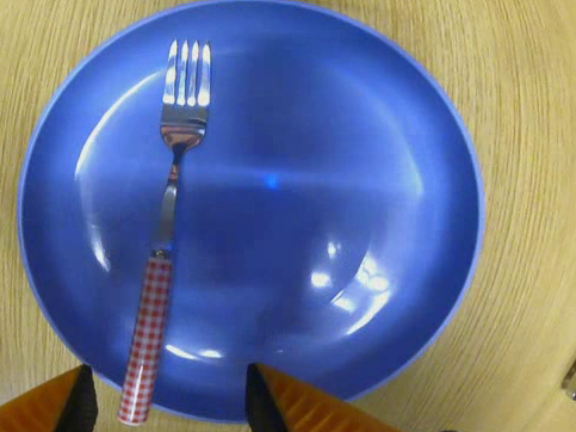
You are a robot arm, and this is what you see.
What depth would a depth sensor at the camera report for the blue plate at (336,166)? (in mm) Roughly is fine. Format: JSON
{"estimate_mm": 173}
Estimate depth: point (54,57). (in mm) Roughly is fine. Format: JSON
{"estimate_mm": 156}
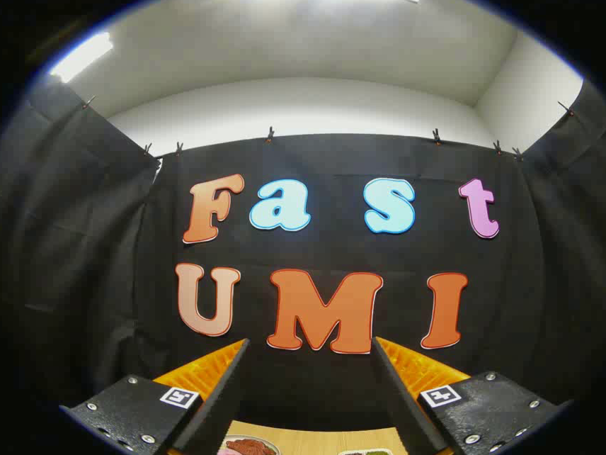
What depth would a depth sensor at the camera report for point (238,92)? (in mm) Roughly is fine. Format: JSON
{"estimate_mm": 1385}
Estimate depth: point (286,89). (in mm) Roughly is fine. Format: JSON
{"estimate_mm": 1345}
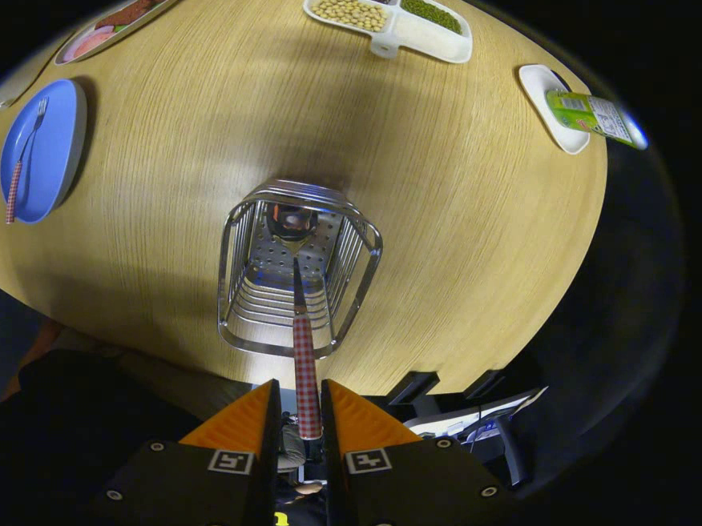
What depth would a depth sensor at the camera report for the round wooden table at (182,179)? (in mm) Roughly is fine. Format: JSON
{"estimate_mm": 176}
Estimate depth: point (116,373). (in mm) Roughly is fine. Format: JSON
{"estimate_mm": 221}
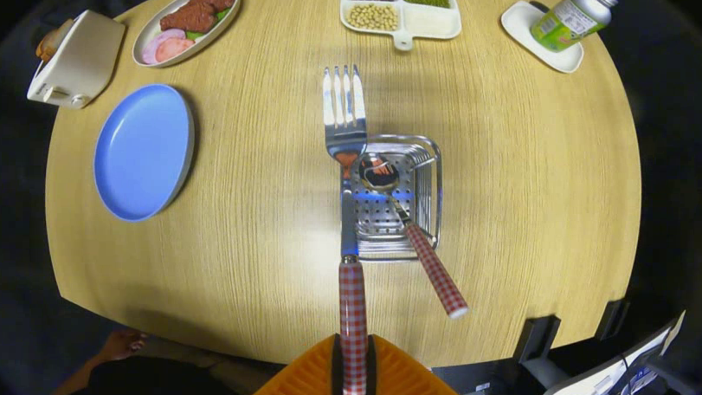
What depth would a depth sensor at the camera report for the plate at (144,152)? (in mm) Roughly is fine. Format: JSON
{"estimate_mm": 313}
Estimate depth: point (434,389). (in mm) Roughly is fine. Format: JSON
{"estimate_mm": 74}
